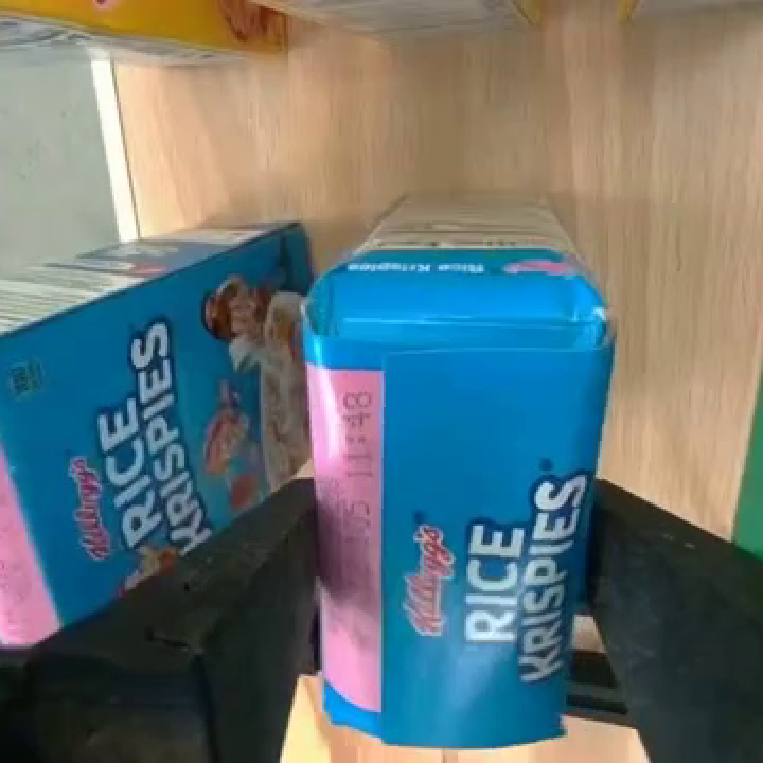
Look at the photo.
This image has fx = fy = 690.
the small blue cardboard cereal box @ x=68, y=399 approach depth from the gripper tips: 14 mm
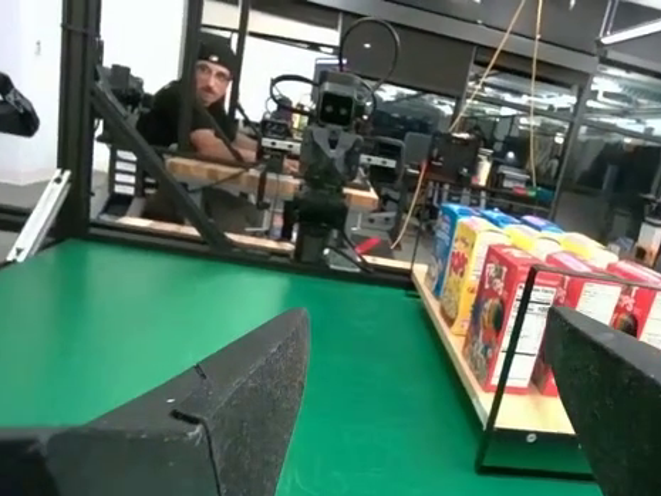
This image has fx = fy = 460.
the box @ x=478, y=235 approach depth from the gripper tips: 369 mm
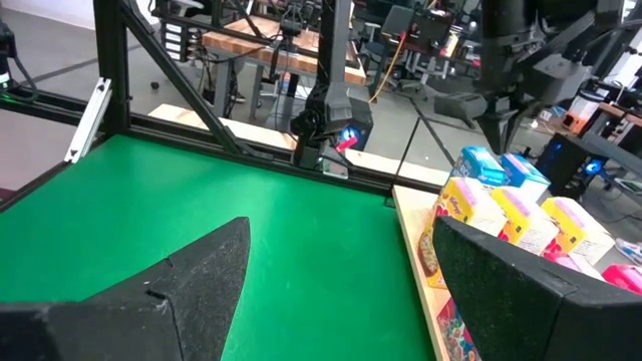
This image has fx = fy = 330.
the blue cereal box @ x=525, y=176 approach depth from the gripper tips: 335 mm
